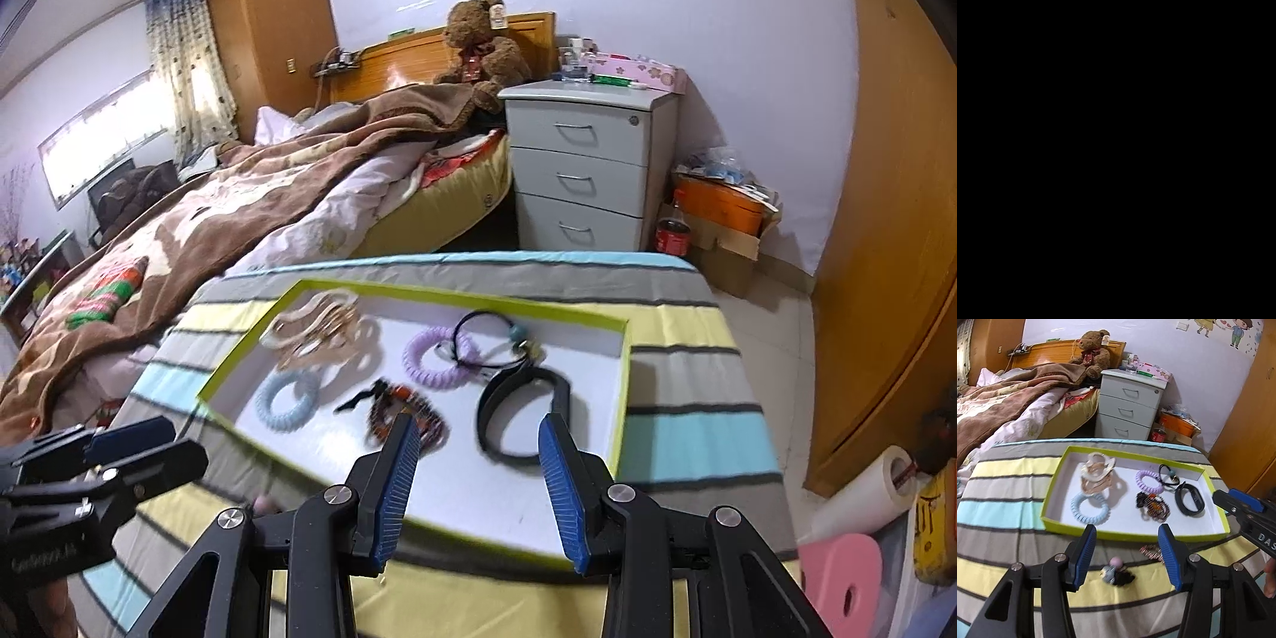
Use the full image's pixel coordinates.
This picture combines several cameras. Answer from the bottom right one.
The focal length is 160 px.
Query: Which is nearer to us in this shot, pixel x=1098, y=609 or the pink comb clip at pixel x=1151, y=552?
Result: Pixel x=1098, y=609.
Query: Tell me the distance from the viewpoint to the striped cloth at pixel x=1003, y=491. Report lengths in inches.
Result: About 8.2 inches.
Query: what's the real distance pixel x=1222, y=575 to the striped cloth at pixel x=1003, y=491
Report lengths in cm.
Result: About 29.3 centimetres.
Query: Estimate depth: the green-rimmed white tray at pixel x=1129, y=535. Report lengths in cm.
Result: About 17.2 centimetres.
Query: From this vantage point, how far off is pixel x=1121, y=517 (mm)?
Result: About 216 millimetres.
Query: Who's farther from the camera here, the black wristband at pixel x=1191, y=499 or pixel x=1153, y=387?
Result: Pixel x=1153, y=387.
